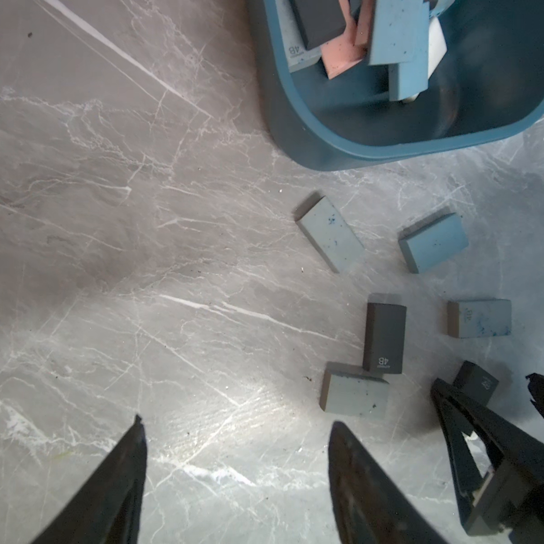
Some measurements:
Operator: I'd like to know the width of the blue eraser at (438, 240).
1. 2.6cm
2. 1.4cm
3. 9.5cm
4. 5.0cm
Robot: 1. 2.6cm
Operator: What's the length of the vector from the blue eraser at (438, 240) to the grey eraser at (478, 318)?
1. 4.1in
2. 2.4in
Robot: 2. 2.4in
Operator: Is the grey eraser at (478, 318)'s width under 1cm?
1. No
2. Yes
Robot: 1. No
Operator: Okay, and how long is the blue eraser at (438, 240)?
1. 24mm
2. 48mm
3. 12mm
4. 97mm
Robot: 2. 48mm
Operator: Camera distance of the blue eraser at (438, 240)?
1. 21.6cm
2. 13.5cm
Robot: 1. 21.6cm
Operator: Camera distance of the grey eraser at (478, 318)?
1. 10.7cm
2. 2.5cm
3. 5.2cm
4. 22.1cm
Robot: 4. 22.1cm
